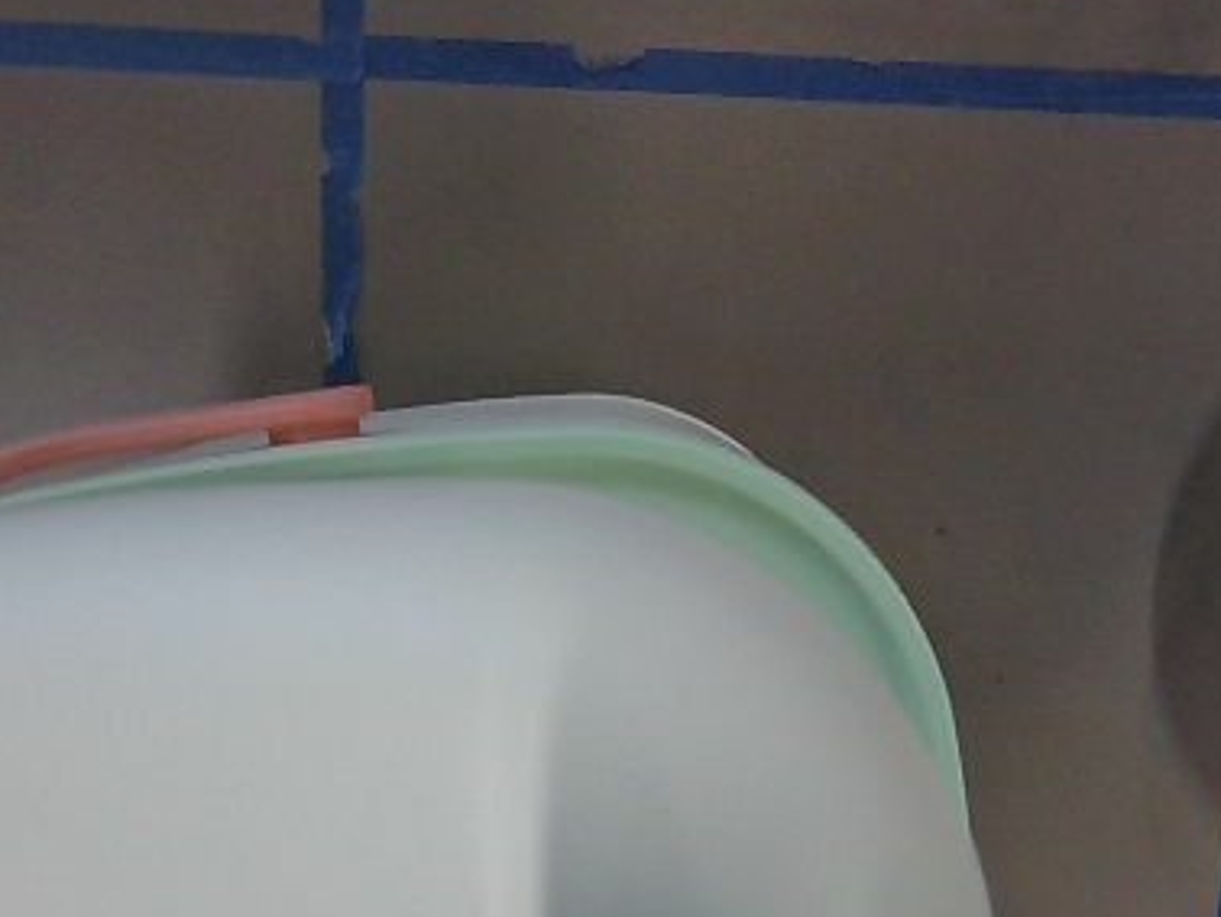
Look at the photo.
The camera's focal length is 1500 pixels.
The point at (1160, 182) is 0 mm above the work surface.
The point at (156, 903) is 190 mm above the work surface.
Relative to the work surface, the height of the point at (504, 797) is 205 mm.
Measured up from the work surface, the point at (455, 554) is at 192 mm.
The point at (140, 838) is 189 mm above the work surface.
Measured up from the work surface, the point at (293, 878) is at 196 mm.
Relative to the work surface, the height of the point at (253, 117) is 0 mm.
